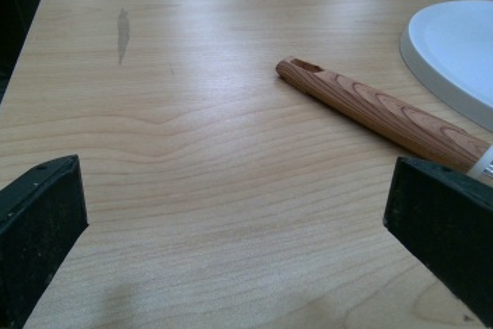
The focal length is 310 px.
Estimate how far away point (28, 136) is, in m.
0.16
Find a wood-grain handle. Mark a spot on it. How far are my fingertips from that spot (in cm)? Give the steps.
Where the fingertips would meet: at (230, 166), depth ~ 11.2 cm
Wood-grain handle: at (430, 136), depth ~ 14.6 cm
Ahead = object depth - fingertip depth = 14.6 - 11.2 = 3.4 cm
Right of the fingertips ~ 10.1 cm
Down from the fingertips ~ -1.4 cm
Total distance = sqrt(ahead**2 + right**2 + down**2) = sqrt(3.4**2 + 10.1**2 + (-1.4)**2) = 10.7 cm
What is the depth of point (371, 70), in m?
0.21
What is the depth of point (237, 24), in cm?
25.4
